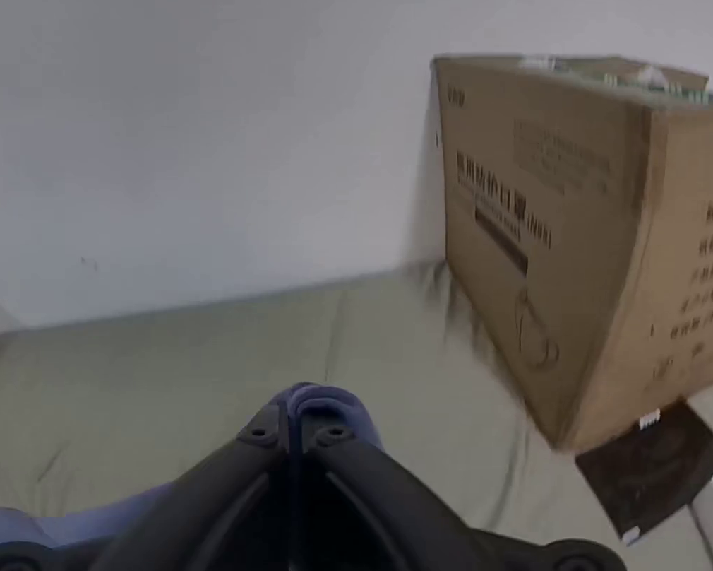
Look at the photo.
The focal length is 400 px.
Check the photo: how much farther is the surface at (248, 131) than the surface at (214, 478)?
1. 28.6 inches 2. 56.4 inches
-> 1
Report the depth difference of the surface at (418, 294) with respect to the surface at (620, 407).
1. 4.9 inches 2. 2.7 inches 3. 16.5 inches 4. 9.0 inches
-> 3
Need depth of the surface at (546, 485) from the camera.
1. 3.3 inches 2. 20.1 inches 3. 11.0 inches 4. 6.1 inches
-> 2
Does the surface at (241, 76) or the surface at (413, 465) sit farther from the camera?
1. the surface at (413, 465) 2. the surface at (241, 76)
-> 2
